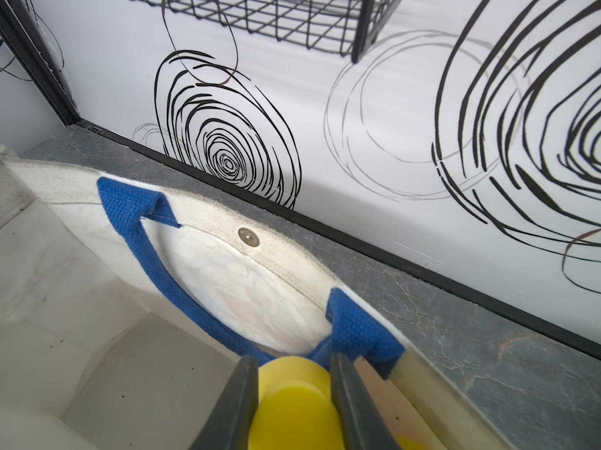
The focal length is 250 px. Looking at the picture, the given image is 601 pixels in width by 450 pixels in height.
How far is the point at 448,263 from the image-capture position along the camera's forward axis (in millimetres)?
395

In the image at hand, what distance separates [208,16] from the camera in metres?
0.314

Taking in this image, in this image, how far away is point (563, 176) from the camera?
0.261 meters

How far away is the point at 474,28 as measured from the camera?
8.58 inches

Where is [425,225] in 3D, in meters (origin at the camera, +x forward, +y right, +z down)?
(0.371, 0.180, 0.000)

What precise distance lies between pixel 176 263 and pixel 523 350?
435 mm

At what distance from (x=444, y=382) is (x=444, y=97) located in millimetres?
259

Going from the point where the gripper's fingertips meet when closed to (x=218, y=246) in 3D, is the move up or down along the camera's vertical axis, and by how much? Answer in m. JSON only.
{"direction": "up", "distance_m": 0.037}

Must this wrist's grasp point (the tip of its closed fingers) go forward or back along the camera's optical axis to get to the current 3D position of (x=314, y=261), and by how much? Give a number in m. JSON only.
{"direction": "forward", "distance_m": 0.035}

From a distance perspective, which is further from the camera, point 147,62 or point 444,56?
point 147,62

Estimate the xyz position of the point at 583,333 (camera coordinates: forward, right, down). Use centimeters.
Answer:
(36.9, 39.9, 14.3)

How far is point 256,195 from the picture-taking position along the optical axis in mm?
492

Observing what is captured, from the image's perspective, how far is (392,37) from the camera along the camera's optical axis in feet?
0.809

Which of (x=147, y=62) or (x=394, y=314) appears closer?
(x=394, y=314)

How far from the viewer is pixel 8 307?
0.158 metres

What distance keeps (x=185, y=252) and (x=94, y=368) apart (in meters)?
0.222

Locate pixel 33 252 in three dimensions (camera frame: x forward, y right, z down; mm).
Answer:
(164, -181, 18)

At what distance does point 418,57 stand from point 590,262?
0.981 feet

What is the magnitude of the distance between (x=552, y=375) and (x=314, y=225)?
14.27 inches

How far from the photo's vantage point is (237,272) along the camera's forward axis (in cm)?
18.9

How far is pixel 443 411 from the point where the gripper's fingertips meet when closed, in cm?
5.9

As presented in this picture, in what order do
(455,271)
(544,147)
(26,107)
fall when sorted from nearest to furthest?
(544,147)
(455,271)
(26,107)

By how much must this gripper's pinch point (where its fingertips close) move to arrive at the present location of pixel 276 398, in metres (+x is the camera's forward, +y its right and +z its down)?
(-0.017, -0.005, 0.000)

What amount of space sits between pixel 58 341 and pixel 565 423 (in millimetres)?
527

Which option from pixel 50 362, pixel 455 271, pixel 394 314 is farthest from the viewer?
pixel 455 271

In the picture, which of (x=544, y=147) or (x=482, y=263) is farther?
(x=482, y=263)

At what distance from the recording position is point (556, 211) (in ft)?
0.936
